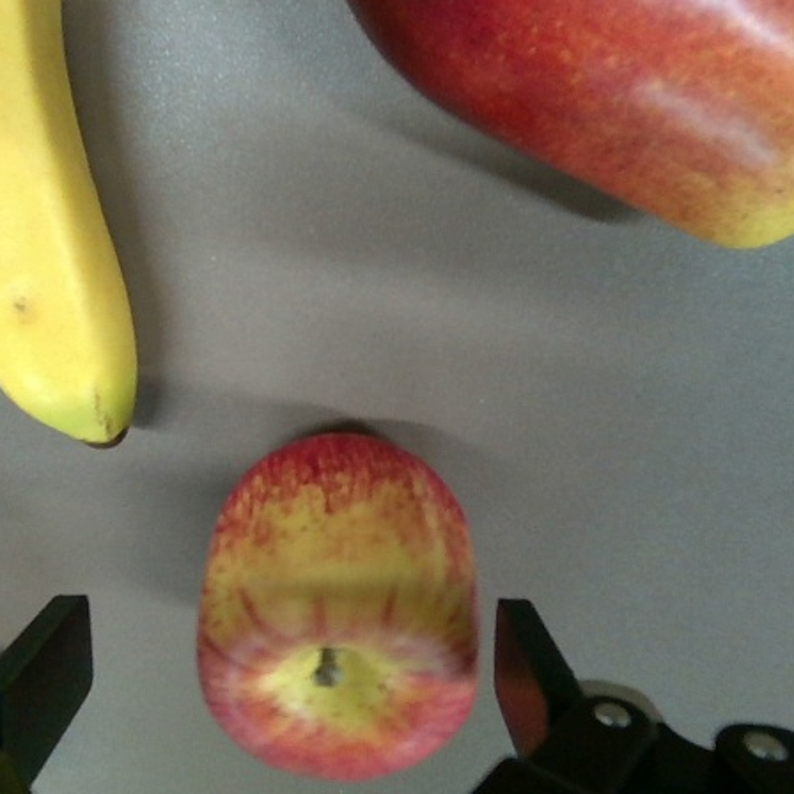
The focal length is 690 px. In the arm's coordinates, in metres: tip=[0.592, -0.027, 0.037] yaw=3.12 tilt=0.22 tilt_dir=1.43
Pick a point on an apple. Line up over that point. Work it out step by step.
Apple: pixel (339, 628)
Spot straight below the gripper: (292, 635)
Gap right in the picture ≈ 0.013 m
Gap up in the picture ≈ 0.019 m
Picture right, in the arm's axes = (cos(yaw), sin(yaw)) = (cos(3.12), sin(3.12)) = (-1.000, 0.022)
Picture up, in the arm's axes = (-sin(yaw), cos(yaw)) = (-0.022, -1.000)
Move = gap right * picture right + gap up * picture up = 0.013 * (-1.000, 0.022) + 0.019 * (-0.022, -1.000) = (-0.013, -0.019) m
Goal = tip + move = (0.592, -0.027) + (-0.013, -0.019) = (0.579, -0.046) m
Distance to move = sqrt((-0.013)^2 + (-0.019)^2) = 0.023 m
Lined up to begin with (within 0.02 m)? 0.023 >= 0.02, so no
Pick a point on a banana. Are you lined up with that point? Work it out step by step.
Banana: pixel (2, 192)
Spot straight below the gripper: (292, 635)
Gap right in the picture ≈ -0.055 m
Gap up in the picture ≈ 0.104 m
Picture right, in the arm's axes = (cos(yaw), sin(yaw)) = (cos(3.12), sin(3.12)) = (-1.000, 0.022)
Picture up, in the arm's axes = (-sin(yaw), cos(yaw)) = (-0.022, -1.000)
Move = gap right * picture right + gap up * picture up = -0.055 * (-1.000, 0.022) + 0.104 * (-0.022, -1.000) = (0.053, -0.105) m
Goal = tip + move = (0.592, -0.027) + (0.053, -0.105) = (0.645, -0.132) m
Distance to move = sqrt(0.053^2 + (-0.105)^2) = 0.118 m
Lined up (within 0.02 m)? 0.118 >= 0.02, so no
